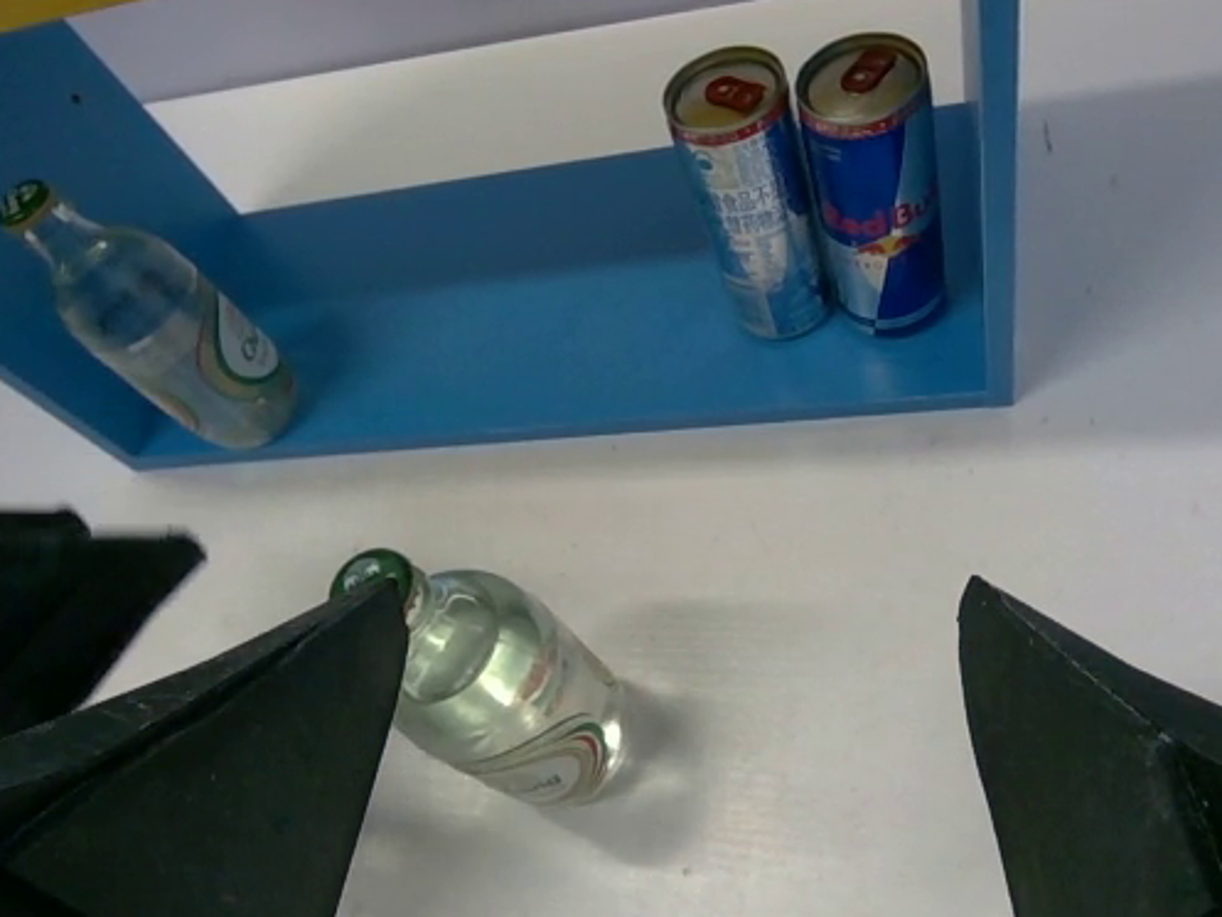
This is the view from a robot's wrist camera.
Estimate how far from the lens the green cap at (x=33, y=197) is. (Unit: inches) A rough figure will do. Answer: The depth is 16 in.
Along the viewing direction, how far away is the bottle at (x=136, y=298)? (Unit: inches) A rough figure will do. Answer: 18 in from the camera.
